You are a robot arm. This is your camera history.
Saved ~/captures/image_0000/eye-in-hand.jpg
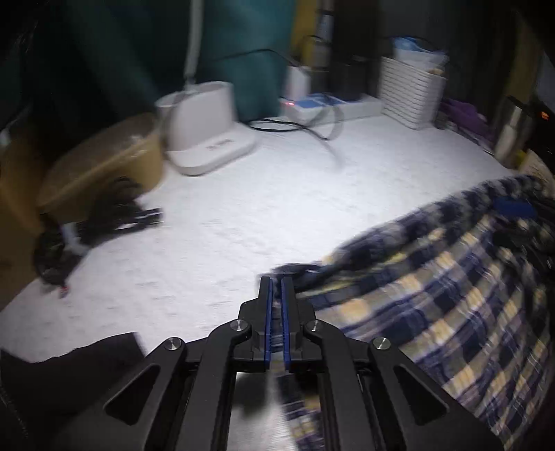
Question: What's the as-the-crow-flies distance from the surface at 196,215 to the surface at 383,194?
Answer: 0.170 m.

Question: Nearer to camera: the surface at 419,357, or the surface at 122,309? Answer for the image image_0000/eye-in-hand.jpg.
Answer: The surface at 419,357.

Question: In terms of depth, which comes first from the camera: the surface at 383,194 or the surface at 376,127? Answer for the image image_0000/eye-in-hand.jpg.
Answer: The surface at 383,194.

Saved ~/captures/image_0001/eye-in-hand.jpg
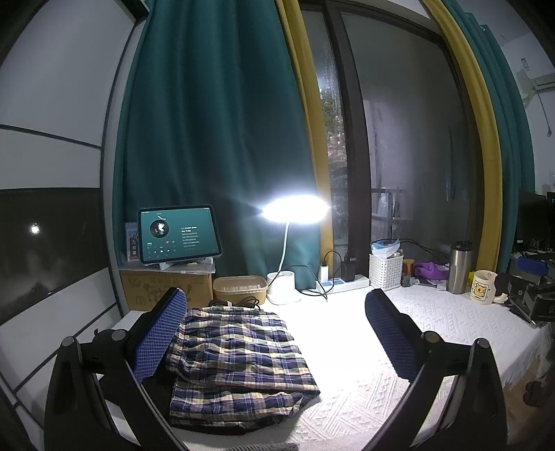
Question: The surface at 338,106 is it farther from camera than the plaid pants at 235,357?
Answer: Yes.

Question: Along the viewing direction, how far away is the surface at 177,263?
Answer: 0.513 m.

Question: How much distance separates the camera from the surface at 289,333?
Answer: 0.409 m.

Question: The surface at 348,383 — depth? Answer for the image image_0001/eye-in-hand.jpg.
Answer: 0.273 m.

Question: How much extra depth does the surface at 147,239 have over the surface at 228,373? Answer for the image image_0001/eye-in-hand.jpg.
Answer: 0.220 m.

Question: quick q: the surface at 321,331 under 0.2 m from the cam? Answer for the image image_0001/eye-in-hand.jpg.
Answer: No.

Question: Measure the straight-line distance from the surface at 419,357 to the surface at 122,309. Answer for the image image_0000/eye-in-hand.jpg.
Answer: 0.199 m.

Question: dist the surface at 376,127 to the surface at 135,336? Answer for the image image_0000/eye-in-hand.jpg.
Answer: 0.375 m.

